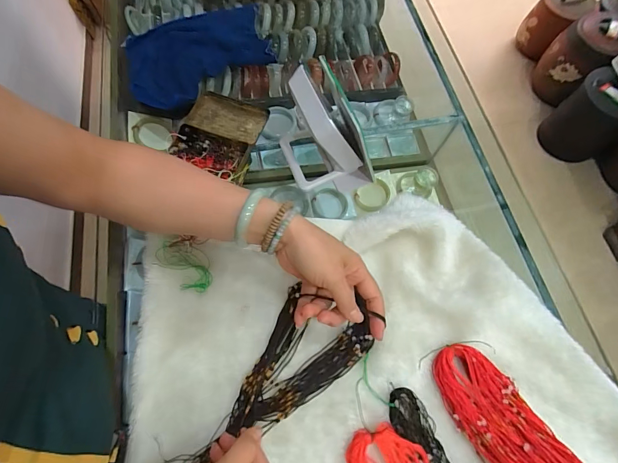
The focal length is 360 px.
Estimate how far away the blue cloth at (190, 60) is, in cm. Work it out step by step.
Edge pixels: (131, 97), (269, 42)
Real span ~ 25.7 cm
Apparent span = sqrt((269 - 131)**2 + (97 - 42)**2) = 149 px
Depth = focal length * real span / apparent span = 360 * 25.7 / 149 = 62.1 cm
